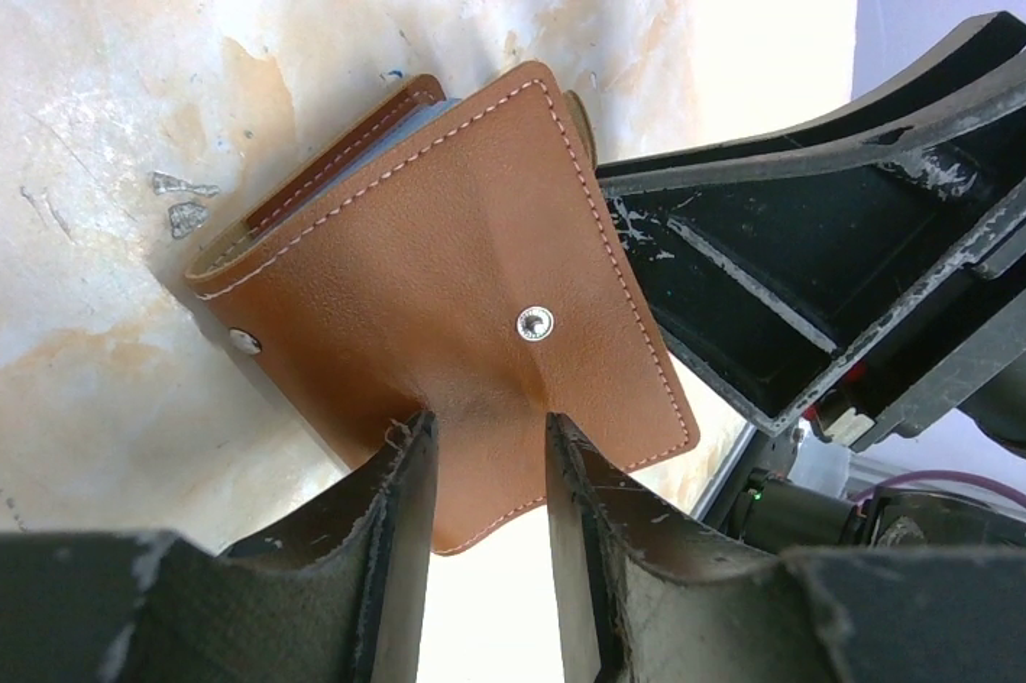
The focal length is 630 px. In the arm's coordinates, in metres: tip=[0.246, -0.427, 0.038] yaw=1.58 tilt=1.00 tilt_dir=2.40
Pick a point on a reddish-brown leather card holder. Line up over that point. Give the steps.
Reddish-brown leather card holder: at (420, 282)
Spot straight below the gripper: (487, 428)
Gap right in the image ~ -0.020 m
Gap up in the image ~ 0.036 m
Image right, in the arm's axes = (cos(yaw), sin(yaw)) = (cos(1.58), sin(1.58)) = (-0.009, 1.000)
Image up, in the arm's axes = (-sin(yaw), cos(yaw)) = (-1.000, -0.009)
Move = gap right * image right + gap up * image up = -0.020 * (-0.009, 1.000) + 0.036 * (-1.000, -0.009) = (-0.036, -0.020) m
Goal = tip + move = (0.246, -0.427) + (-0.036, -0.020) = (0.210, -0.447) m
Length of the move = sqrt((-0.036)**2 + (-0.020)**2) = 0.041 m
Lined up already (within 0.02 m)? 0.041 >= 0.02, so no
